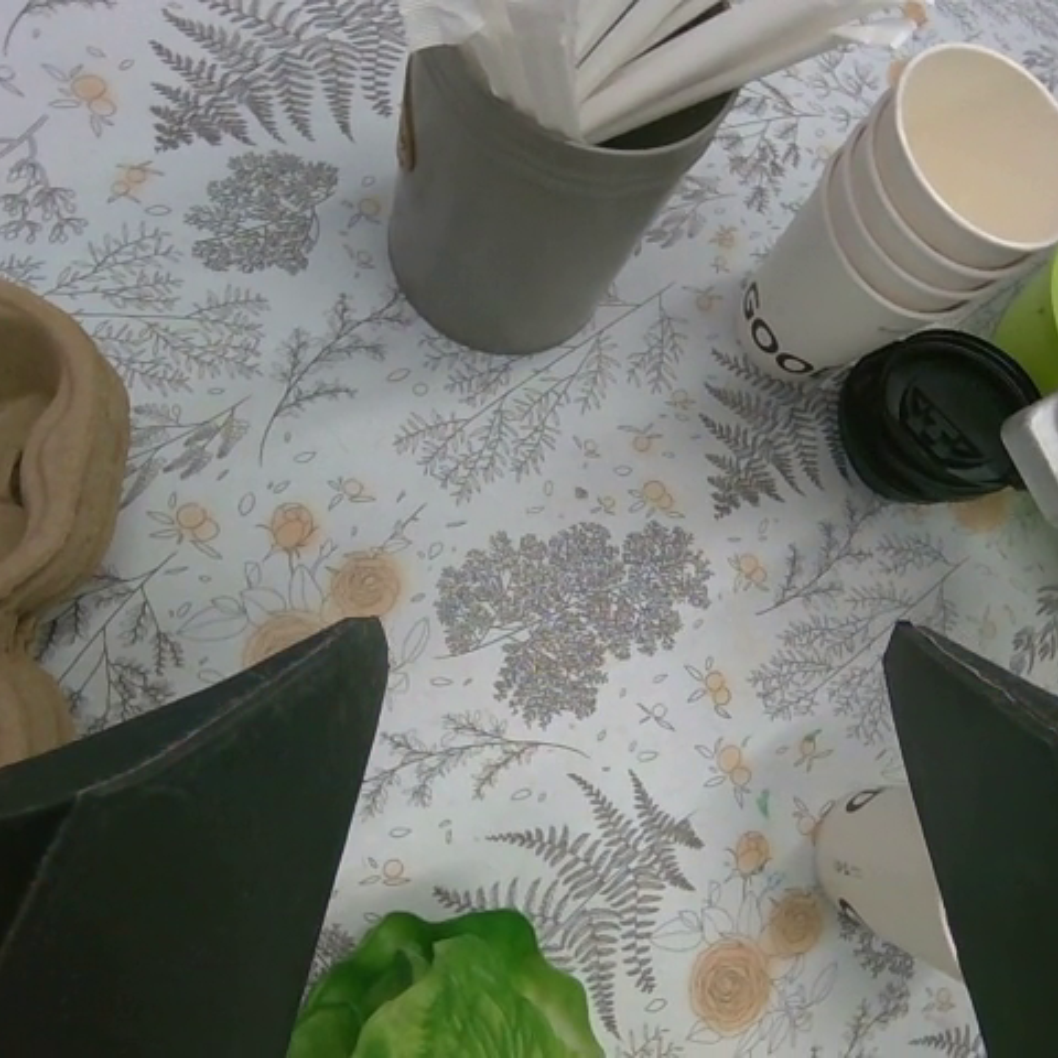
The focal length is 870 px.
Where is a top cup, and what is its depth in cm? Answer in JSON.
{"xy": [981, 166], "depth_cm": 34.8}
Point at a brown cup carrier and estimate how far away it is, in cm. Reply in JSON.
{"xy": [36, 479], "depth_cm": 26.0}
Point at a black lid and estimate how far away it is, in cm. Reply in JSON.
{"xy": [929, 402], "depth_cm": 44.0}
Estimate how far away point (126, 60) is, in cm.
37.5
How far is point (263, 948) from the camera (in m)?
0.104
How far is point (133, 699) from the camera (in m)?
0.328
